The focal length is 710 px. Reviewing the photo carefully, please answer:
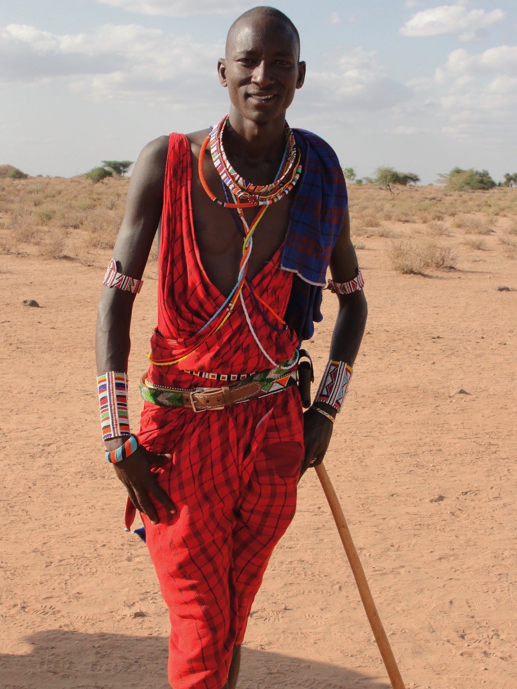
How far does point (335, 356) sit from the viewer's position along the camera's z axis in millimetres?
2367

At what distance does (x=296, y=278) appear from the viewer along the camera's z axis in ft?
6.81

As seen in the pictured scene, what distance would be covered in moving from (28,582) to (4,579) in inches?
4.5

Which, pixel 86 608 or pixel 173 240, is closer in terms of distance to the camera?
pixel 173 240

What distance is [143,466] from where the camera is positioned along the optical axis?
1828mm

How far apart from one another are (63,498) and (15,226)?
13.8m

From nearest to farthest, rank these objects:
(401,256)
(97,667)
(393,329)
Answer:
(97,667), (393,329), (401,256)

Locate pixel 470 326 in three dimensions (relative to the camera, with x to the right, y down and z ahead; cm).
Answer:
(253, -21, 852)

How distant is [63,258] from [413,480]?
974 cm

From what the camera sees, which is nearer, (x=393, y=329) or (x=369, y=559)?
(x=369, y=559)

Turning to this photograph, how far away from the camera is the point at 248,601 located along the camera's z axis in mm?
1999

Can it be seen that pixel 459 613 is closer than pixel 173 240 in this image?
No

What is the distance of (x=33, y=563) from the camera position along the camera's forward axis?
3.46 metres

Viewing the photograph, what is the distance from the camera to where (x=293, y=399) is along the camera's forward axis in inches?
84.9

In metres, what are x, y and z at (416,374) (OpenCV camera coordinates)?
(1.46, 0.28, 6.57)

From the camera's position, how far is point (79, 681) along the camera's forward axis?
8.87 feet

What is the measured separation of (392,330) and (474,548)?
4.64 metres

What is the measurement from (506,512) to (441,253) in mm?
9209

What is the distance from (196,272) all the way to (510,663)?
2149 millimetres

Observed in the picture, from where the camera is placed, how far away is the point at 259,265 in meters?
1.99

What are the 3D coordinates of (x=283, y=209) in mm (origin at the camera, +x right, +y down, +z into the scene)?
(73, -391, 2059)

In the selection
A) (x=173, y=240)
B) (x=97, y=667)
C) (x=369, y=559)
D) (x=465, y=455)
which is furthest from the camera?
(x=465, y=455)

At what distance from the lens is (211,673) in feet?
5.97
